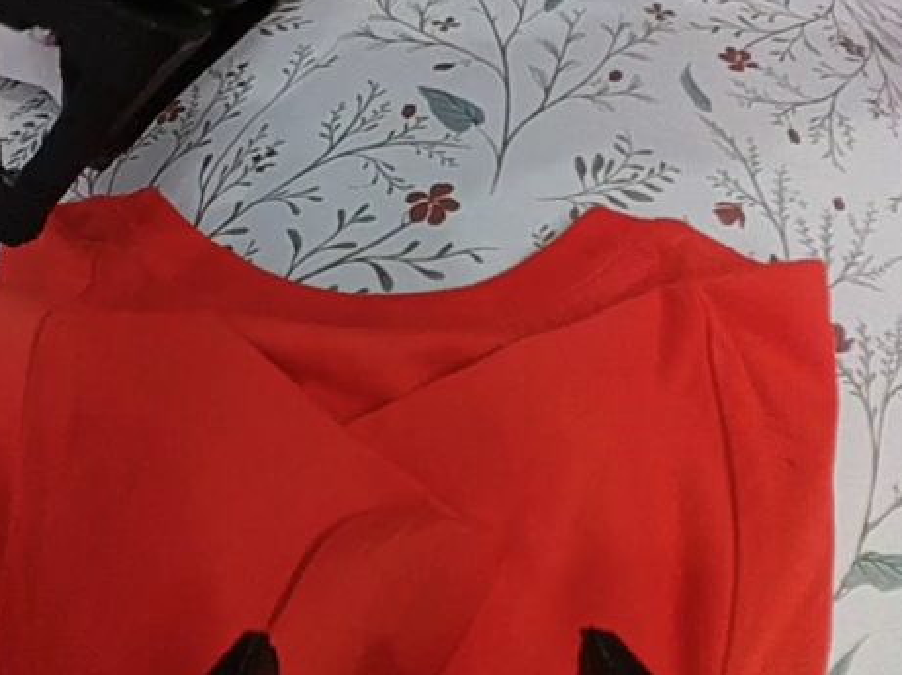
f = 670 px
sideways alignment to the orange cloth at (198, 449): 2.4 in left
camera depth of the orange cloth: 6.7 in
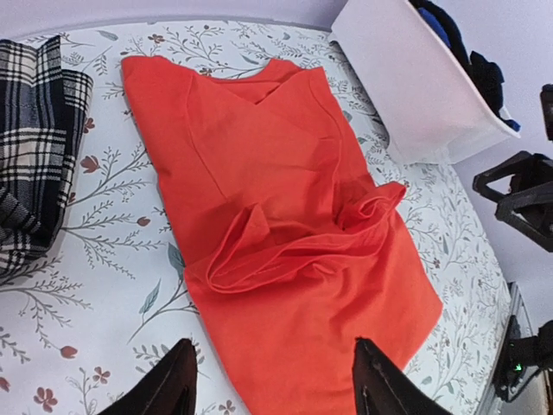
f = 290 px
sideways alignment to the orange cloth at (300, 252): 0.8 in right
camera depth of the orange cloth: 9.0 in
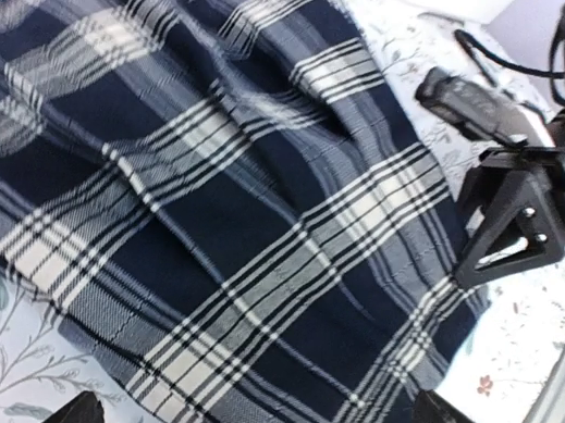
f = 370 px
sideways alignment to the plaid garment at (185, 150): 1.4 in left
camera depth of the plaid garment: 7.2 in
